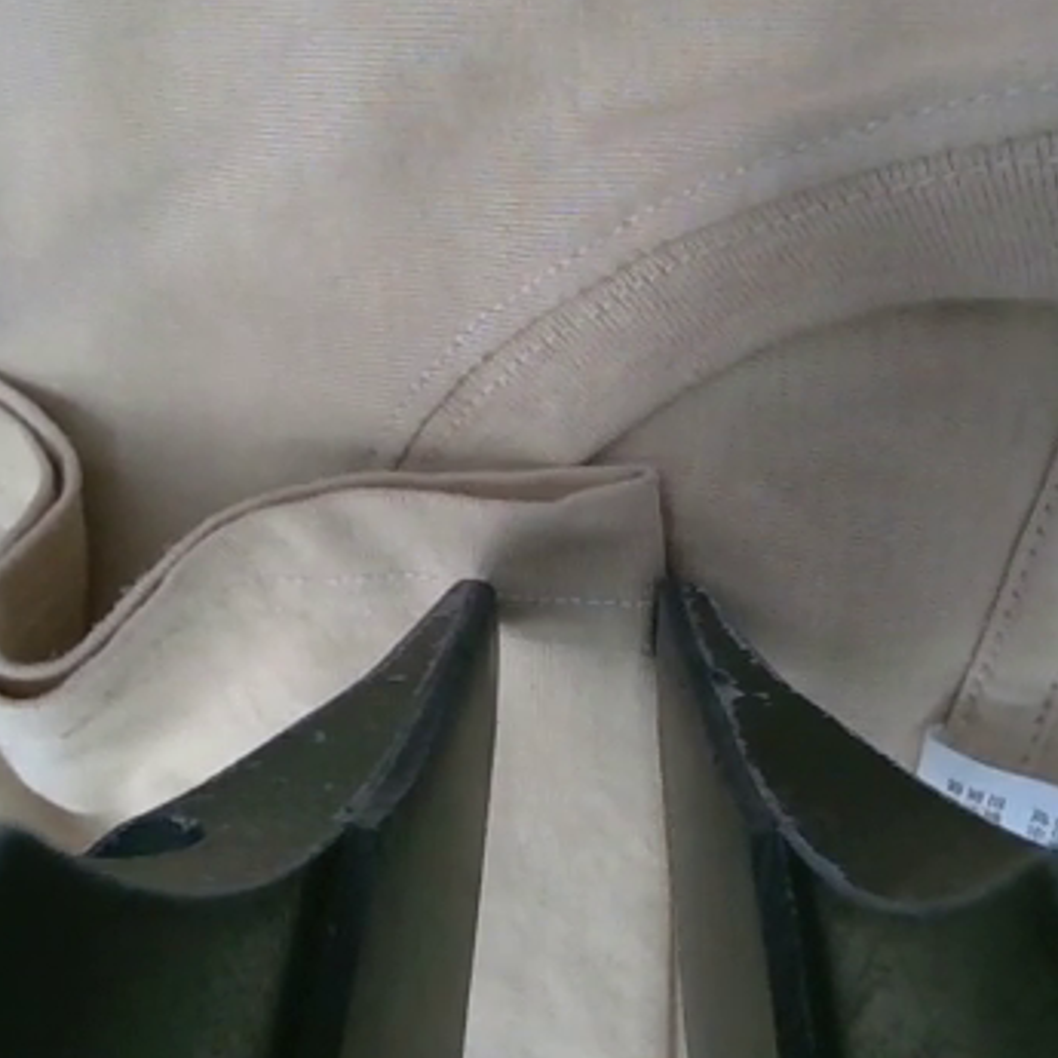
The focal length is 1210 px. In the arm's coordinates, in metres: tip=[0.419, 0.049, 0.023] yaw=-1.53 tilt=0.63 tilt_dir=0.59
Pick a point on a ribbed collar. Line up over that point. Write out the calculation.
Ribbed collar: pixel (970, 207)
Where the gripper would land: (576, 605)
Offset right in the picture ≈ 0.041 m
Offset up in the picture ≈ 0.052 m
Picture right, in the arm's axes = (cos(yaw), sin(yaw)) = (cos(-1.53), sin(-1.53)) = (0.041, -0.999)
Picture up, in the arm's axes = (-sin(yaw), cos(yaw)) = (0.999, 0.041)
Move = offset right × picture right + offset up × picture up = 0.041 × (0.041, -0.999) + 0.052 × (0.999, 0.041) = (0.054, -0.039) m
Target = tip + move = (0.419, 0.049) + (0.054, -0.039) = (0.473, 0.010) m
Length of the move = √(0.054² + (-0.039)²) = 0.067 m
Lined up to begin with (within 0.02 m)? 0.067 ≥ 0.02, so no
